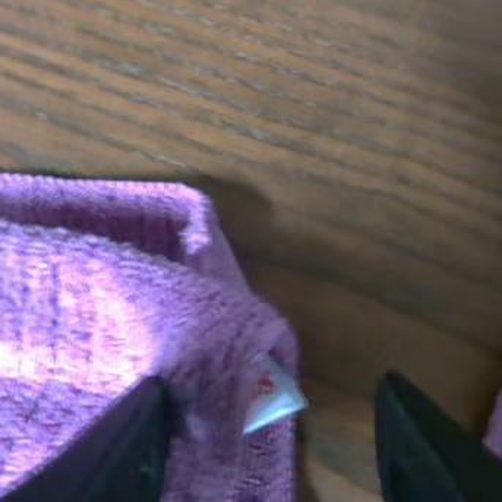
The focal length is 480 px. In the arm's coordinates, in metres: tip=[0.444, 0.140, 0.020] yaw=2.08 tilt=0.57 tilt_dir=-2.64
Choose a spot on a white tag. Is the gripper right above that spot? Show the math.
White tag: pixel (280, 400)
Spot straight below the gripper: (263, 410)
Offset right in the image ~ 0.003 m
Offset up in the image ~ 0.001 m
Image right, in the arm's axes = (cos(yaw), sin(yaw)) = (cos(2.08), sin(2.08)) = (-0.487, 0.873)
Image up, in the arm's axes = (-sin(yaw), cos(yaw)) = (-0.873, -0.487)
Move = offset right * image right + offset up * image up = 0.003 * (-0.487, 0.873) + 0.001 * (-0.873, -0.487) = (-0.002, 0.002) m
Target = tip + move = (0.444, 0.140) + (-0.002, 0.002) = (0.442, 0.142) m
Distance to move = sqrt((-0.002)**2 + 0.002**2) = 0.003 m
Lined up (within 0.02 m)? 0.003 < 0.02, so yes
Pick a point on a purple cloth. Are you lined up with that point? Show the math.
Purple cloth: pixel (10, 290)
Spot straight below the gripper: (263, 410)
Offset right in the image ~ -0.055 m
Offset up in the image ~ 0.024 m
Image right, in the arm's axes = (cos(yaw), sin(yaw)) = (cos(2.08), sin(2.08)) = (-0.487, 0.873)
Image up, in the arm's axes = (-sin(yaw), cos(yaw)) = (-0.873, -0.487)
Move = offset right * image right + offset up * image up = -0.055 * (-0.487, 0.873) + 0.024 * (-0.873, -0.487) = (0.006, -0.060) m
Target = tip + move = (0.444, 0.140) + (0.006, -0.060) = (0.450, 0.080) m
Distance to move = sqrt(0.006**2 + (-0.060)**2) = 0.060 m
Lined up (within 0.02 m)? 0.060 >= 0.02, so no
